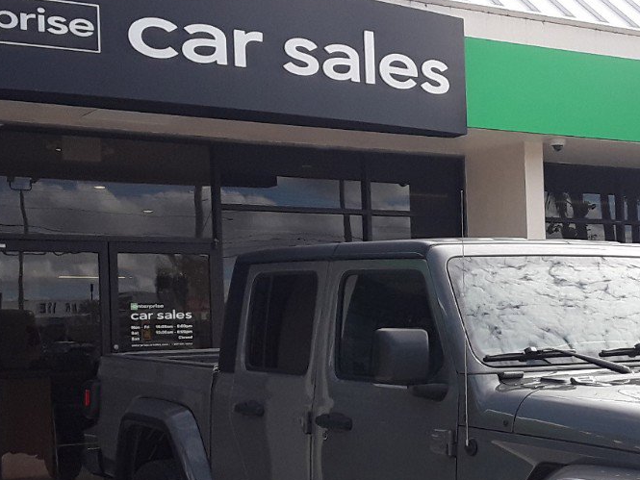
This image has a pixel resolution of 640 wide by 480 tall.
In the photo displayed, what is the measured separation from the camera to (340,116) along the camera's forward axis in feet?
31.4

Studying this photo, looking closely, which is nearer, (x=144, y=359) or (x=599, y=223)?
(x=144, y=359)

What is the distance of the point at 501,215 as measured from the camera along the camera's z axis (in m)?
11.3

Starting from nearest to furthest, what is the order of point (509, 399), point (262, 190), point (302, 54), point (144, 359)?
point (509, 399)
point (144, 359)
point (302, 54)
point (262, 190)

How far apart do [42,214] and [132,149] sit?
1002 millimetres

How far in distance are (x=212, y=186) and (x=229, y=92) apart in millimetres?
1890

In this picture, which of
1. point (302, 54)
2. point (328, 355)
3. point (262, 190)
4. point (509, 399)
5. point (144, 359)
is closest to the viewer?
point (509, 399)

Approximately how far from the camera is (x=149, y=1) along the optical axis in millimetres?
8935

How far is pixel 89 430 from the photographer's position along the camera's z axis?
10.1 metres

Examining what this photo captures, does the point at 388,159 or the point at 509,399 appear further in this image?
the point at 388,159

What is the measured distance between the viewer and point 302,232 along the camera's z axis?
1124 centimetres

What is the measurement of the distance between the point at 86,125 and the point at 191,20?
6.02ft

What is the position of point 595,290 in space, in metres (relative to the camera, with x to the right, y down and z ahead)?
(1.18, 0.22, 4.93)

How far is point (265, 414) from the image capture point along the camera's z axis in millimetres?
5652

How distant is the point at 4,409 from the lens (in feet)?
33.1

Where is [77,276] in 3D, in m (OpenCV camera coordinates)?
(-2.04, 0.32, 10.31)

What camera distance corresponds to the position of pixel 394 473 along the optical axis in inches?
185

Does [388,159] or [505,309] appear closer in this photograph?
[505,309]

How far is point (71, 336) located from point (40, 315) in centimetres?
30

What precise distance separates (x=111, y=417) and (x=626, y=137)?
5750 millimetres

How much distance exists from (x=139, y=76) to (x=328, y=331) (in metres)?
4.08

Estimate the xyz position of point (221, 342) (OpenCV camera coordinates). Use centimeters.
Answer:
(-51, 54, 621)

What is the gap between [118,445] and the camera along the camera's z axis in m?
7.05
